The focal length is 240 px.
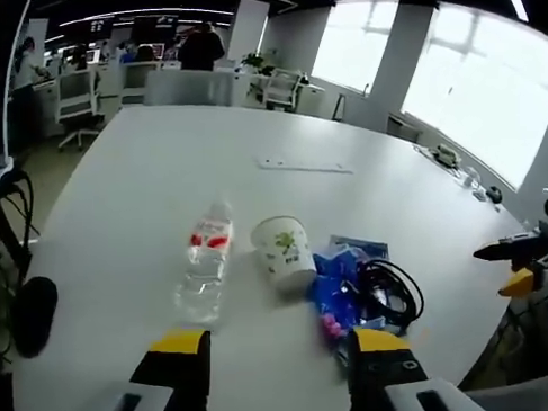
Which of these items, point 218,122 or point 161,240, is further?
point 218,122

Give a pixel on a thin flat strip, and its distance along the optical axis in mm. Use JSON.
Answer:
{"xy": [303, 166], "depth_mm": 606}

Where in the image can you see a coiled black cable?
(391, 292)

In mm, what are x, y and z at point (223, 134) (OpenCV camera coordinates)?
(-152, -215, 685)

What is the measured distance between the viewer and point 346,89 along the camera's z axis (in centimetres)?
332.3

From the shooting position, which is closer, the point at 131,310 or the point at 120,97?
the point at 131,310

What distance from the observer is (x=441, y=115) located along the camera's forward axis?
6.798ft

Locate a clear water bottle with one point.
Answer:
(205,264)

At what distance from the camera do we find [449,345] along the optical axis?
23.7cm

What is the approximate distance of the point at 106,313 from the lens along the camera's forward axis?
0.638ft

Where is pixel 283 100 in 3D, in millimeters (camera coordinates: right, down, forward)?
(123, -1538, 3253)

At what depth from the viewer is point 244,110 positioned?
0.99 metres

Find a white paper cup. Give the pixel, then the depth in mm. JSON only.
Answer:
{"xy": [285, 255], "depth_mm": 265}

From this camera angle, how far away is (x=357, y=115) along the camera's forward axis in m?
1.59

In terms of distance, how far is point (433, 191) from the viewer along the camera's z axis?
756 mm

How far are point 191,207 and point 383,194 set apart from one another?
0.48m

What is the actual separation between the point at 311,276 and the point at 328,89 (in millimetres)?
4100

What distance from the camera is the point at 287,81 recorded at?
3.10 m

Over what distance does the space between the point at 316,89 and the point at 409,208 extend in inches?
124.26

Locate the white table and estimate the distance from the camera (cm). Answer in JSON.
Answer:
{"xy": [171, 173], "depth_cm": 44.9}

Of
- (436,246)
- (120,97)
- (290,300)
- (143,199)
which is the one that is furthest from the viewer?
(120,97)

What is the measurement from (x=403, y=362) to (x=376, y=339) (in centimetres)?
1.5
